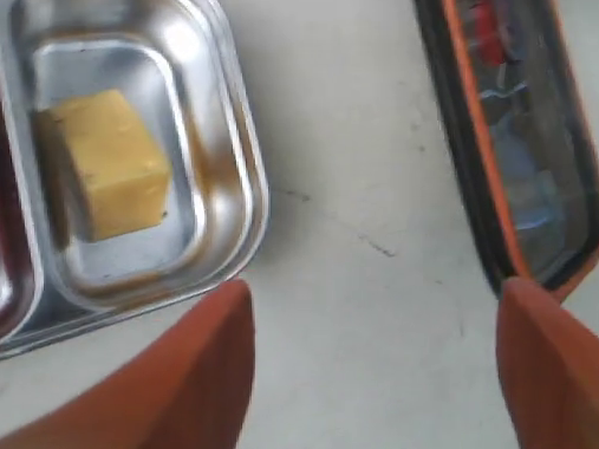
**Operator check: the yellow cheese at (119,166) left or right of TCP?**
left

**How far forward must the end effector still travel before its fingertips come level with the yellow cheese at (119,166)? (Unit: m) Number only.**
0.141

